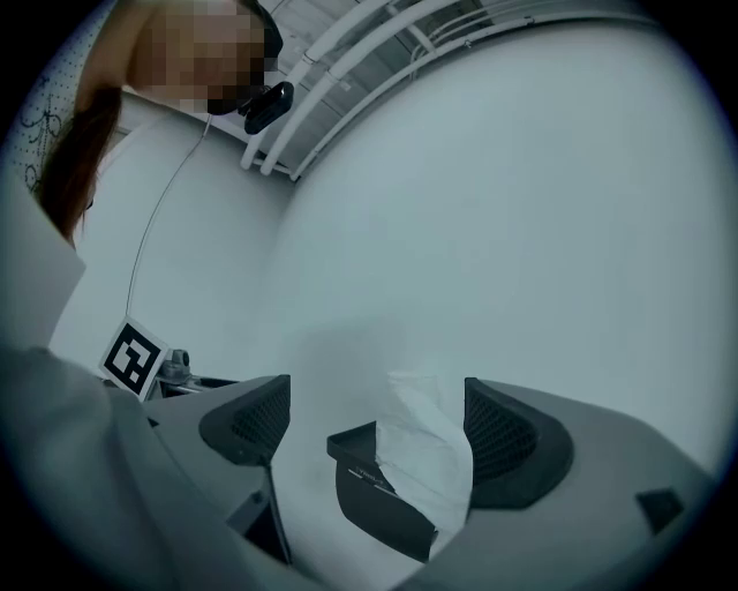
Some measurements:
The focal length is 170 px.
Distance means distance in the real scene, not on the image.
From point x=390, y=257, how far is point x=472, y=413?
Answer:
Approximately 0.260 m
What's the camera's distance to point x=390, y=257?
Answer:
Approximately 0.297 m
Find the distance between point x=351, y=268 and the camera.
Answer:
Approximately 0.370 m
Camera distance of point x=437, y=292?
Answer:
Approximately 0.222 m
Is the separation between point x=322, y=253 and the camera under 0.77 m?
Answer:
Yes
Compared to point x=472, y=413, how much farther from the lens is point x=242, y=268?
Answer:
Approximately 0.770 m
